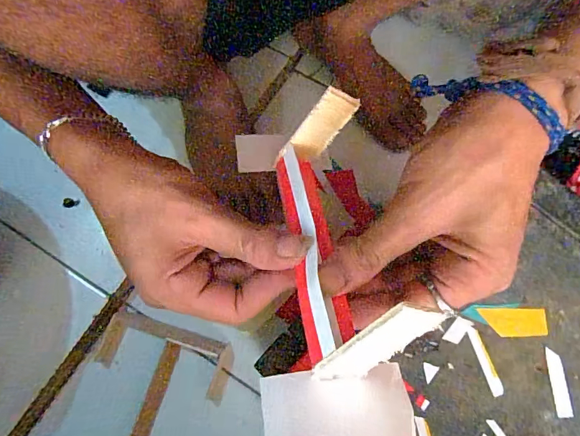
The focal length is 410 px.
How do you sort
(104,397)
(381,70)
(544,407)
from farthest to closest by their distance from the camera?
(381,70), (104,397), (544,407)

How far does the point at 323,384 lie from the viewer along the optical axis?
7.13 inches

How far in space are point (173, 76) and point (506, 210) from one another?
285mm

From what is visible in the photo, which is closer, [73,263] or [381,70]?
[73,263]

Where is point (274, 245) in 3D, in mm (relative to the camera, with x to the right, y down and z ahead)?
(-8, 15, 216)

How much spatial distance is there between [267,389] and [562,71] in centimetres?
18.5

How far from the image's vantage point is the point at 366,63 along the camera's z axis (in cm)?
55.8

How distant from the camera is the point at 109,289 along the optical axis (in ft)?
1.596

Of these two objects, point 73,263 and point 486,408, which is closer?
point 486,408

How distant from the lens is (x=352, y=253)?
0.205m

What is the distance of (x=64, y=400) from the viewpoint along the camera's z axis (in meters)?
0.466

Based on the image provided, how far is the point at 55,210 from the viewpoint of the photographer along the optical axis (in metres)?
0.524

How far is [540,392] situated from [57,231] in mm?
531

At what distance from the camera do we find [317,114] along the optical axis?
0.244m

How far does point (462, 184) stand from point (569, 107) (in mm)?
56

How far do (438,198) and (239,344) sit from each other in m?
0.364

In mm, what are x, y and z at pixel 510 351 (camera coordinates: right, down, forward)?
(160, 97, 299)

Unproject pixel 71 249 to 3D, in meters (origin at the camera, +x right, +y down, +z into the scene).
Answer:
(-0.268, 0.039, 0.506)

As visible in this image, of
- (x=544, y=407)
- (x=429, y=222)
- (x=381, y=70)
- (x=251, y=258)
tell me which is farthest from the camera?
(x=381, y=70)

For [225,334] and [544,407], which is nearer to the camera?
[544,407]

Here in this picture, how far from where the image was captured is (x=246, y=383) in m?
0.481

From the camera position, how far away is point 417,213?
19.2 cm

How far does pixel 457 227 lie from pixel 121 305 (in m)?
0.424
